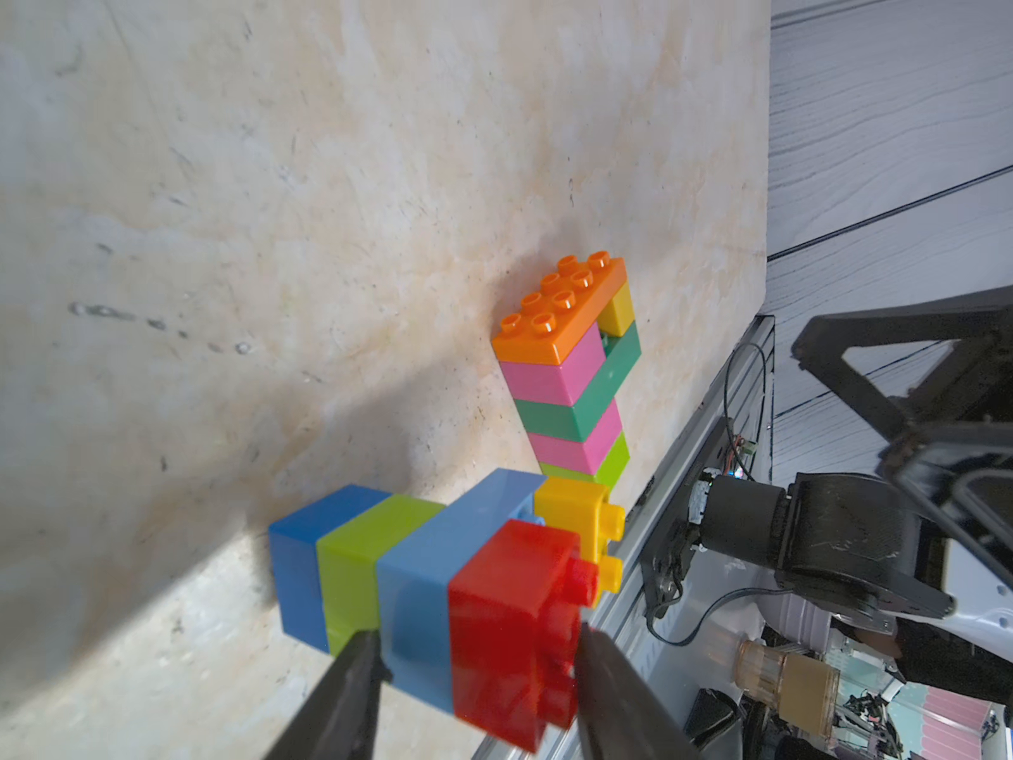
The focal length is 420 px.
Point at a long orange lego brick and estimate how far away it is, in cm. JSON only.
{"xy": [542, 334], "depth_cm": 15.8}
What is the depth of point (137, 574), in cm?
9.8
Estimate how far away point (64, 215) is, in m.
0.082
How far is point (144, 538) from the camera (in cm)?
9.8
